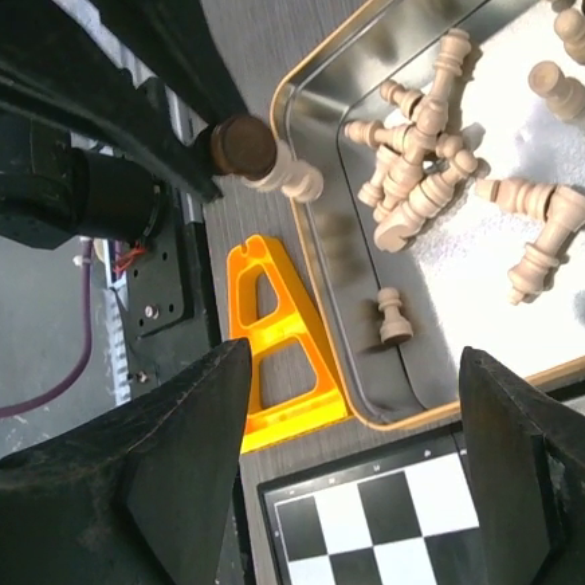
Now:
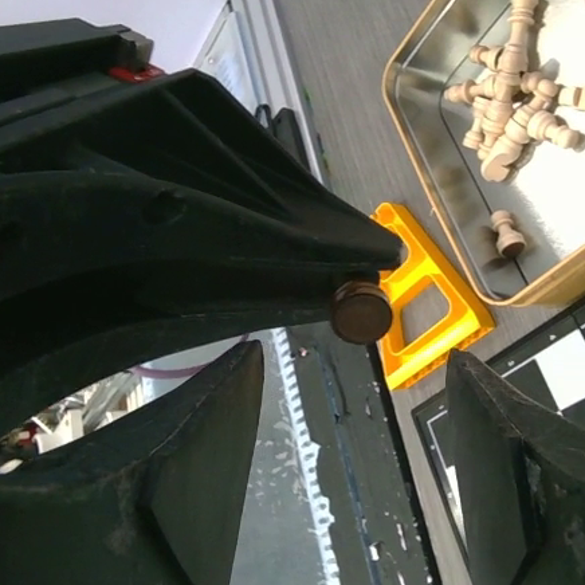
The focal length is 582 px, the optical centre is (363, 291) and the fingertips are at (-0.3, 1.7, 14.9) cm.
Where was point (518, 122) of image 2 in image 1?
[426, 193]
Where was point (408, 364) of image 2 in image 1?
[264, 429]
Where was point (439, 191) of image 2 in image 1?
[318, 243]
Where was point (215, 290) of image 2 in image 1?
out of view
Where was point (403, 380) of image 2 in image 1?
[256, 446]
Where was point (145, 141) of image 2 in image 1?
out of view
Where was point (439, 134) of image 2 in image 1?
[331, 171]
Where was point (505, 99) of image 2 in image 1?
[415, 162]
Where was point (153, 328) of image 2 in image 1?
out of view
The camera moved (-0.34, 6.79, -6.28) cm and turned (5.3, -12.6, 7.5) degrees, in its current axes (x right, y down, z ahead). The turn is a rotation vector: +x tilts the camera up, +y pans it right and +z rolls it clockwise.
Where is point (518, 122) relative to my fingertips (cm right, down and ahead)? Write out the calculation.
Same point in image 1: (426, 193)
Lens distortion: small
Corrected for the turn = (426, 193) rotated by (-5.3, 12.6, -7.5) degrees = (548, 228)
Disparity in y = 228 - 122 = 106 px
Pixels from centre = 228 - 291 = -63 px
Depth = (focal length × move down - pixels from centre × move ahead) / disparity = (582 × 6.79 - (-63) × (-6.28)) / 106 = (3951.78 - 395.64) / 106 = 3556.14 / 106 = 33.5 cm
Right of the camera = (x - centre x) × depth / focal length = (518 - 363) × 33.5 / 582 = 8.9 cm
Down from the camera = (y - centre y) × depth / focal length = (122 - 291) × 33.5 / 582 = -9.7 cm
From the fingertips = (right, down, depth) - fingertips = (8.9, -9.7, 33.5) - (-0.3, 1.7, 14.9) = (9.2, -11.4, 18.6) cm
Would closing now pinch that exact spot? no
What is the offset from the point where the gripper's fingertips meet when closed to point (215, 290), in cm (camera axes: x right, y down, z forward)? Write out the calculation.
Same point in image 1: out of view, so can't triangulate
Estimated depth ≈ 15.0 cm
Right of the camera = (x - centre x) × depth / focal length = (215 - 363) × 15.0 / 582 = -3.8 cm
Down from the camera = (y - centre y) × depth / focal length = (290 - 291) × 15.0 / 582 = 0.0 cm
From the fingertips = (right, down, depth) - fingertips = (-3.8, 0.0, 15.0) - (-0.3, 1.7, 14.9) = (-3.5, -1.7, 0.1) cm
Would closing now pinch that exact spot? maybe
